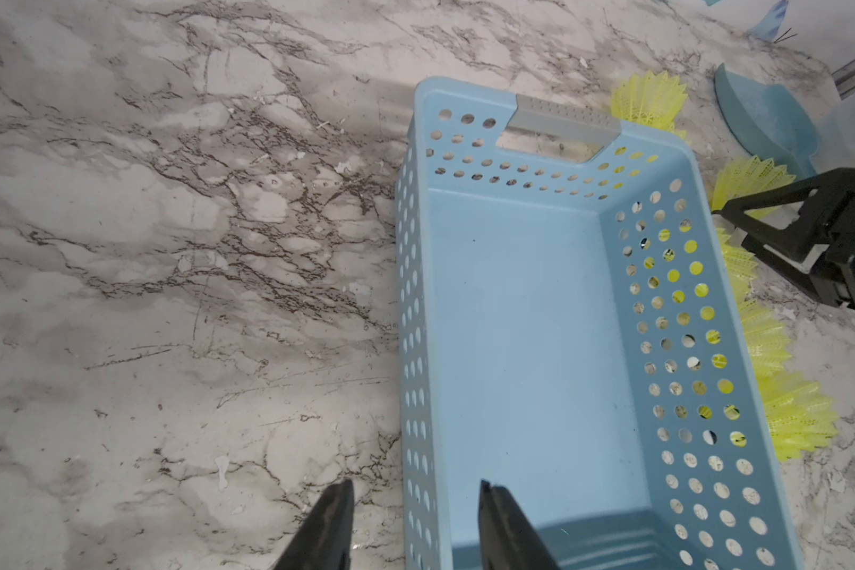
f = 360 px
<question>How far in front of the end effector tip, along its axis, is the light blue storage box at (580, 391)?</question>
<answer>14.5 centimeters</answer>
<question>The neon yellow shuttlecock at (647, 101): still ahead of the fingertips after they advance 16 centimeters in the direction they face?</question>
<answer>yes</answer>
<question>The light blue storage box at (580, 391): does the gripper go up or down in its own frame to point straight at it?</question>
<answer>down</answer>
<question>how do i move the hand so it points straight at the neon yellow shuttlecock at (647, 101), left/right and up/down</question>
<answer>right 21.1 centimeters / up 9.0 centimeters</answer>
